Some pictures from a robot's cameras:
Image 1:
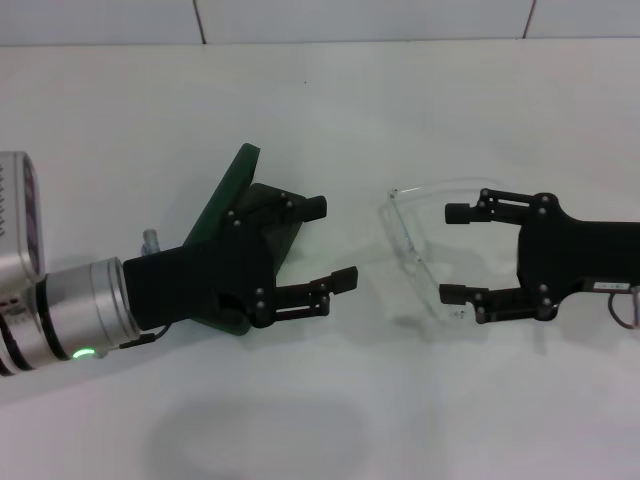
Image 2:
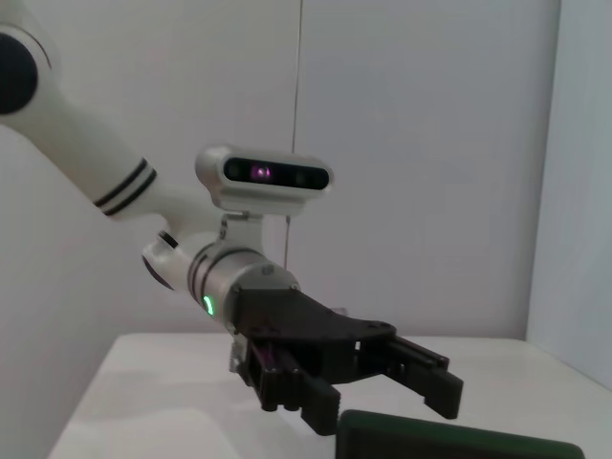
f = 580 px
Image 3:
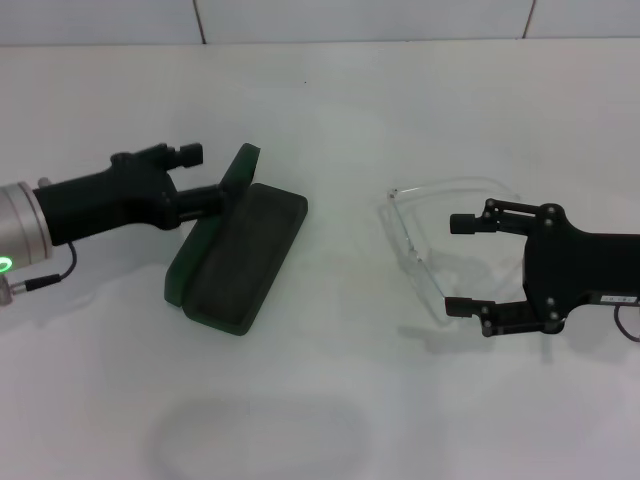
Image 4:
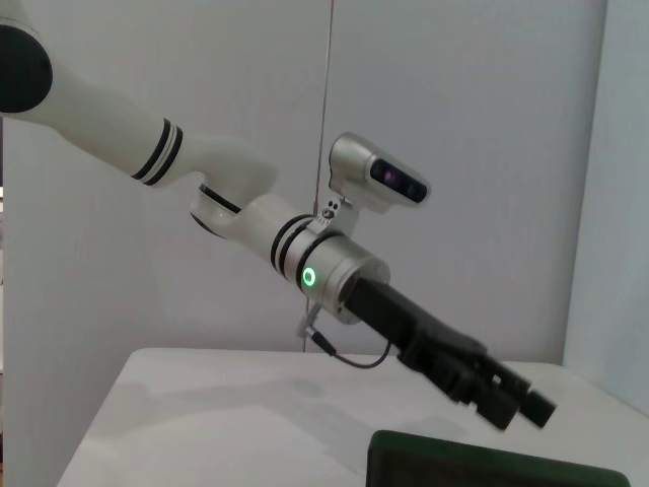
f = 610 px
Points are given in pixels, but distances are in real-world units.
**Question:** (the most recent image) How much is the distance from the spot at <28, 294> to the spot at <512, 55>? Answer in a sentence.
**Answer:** Measured in 3D, the distance from the spot at <28, 294> to the spot at <512, 55> is 25.2in.

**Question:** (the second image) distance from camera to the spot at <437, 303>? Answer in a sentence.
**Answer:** The distance between the lens and the spot at <437, 303> is 31.7in.

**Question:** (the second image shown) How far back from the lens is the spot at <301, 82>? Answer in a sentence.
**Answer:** The depth of the spot at <301, 82> is 28.4in.

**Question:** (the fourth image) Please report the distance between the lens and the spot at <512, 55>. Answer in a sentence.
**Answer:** The camera is separated from the spot at <512, 55> by 29.7in.

